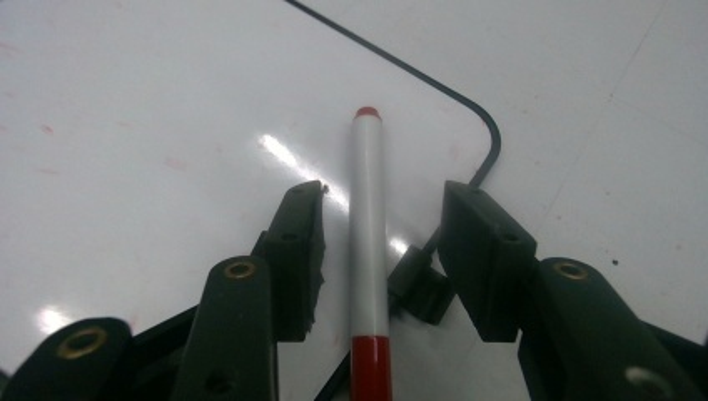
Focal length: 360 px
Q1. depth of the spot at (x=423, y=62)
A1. 15.6 centimetres

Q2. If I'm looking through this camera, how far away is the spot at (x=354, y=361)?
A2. 8.6 centimetres

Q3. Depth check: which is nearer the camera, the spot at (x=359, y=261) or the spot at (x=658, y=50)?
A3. The spot at (x=359, y=261)

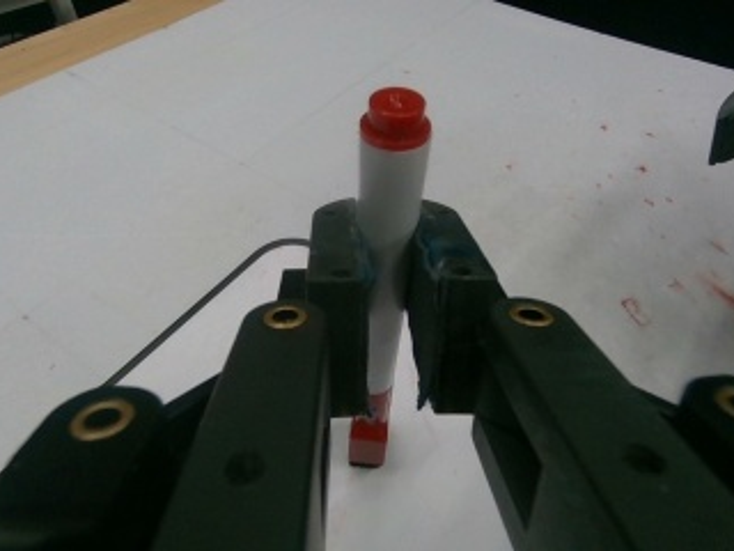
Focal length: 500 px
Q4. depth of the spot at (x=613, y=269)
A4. 22.2 centimetres

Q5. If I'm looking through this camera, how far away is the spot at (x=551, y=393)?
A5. 6.2 centimetres

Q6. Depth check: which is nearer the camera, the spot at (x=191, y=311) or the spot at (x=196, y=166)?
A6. The spot at (x=191, y=311)

